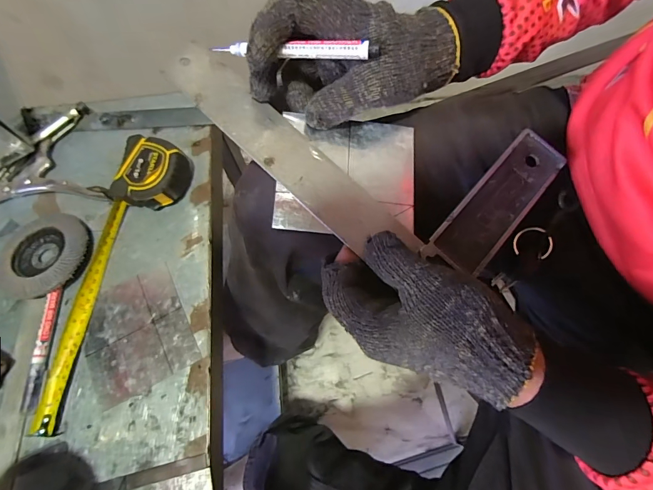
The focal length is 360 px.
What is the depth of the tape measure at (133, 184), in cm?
35.3
